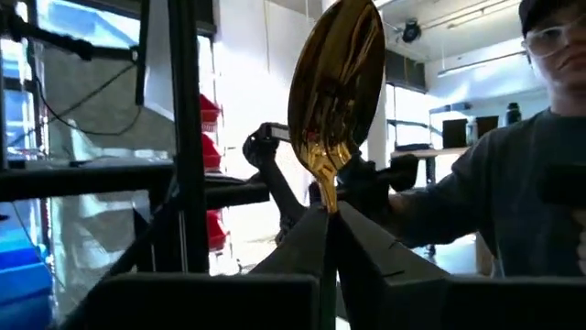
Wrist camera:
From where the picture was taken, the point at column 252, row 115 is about 252.8 centimetres away.
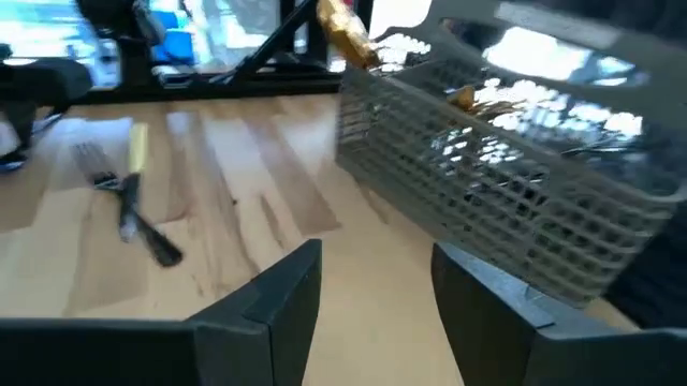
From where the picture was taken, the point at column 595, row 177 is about 22.6 centimetres away.
